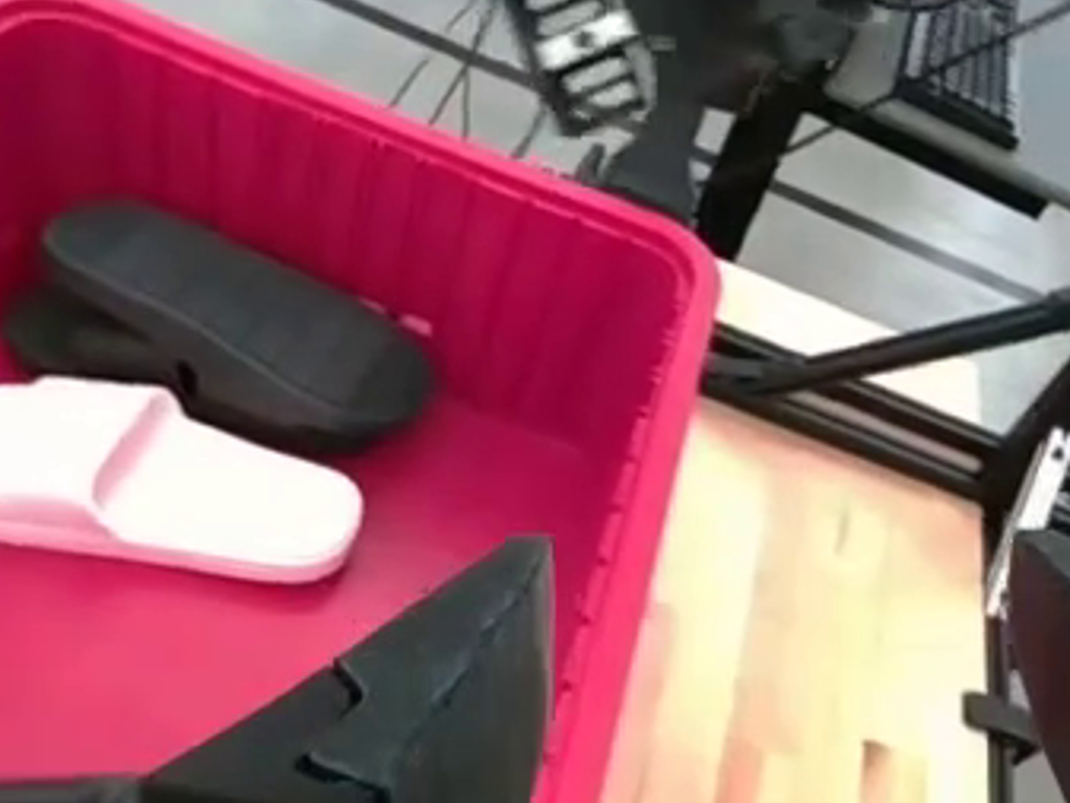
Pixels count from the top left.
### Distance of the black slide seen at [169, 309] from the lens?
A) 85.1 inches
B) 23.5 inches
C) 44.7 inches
B)

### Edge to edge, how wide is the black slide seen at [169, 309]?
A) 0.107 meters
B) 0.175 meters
A)

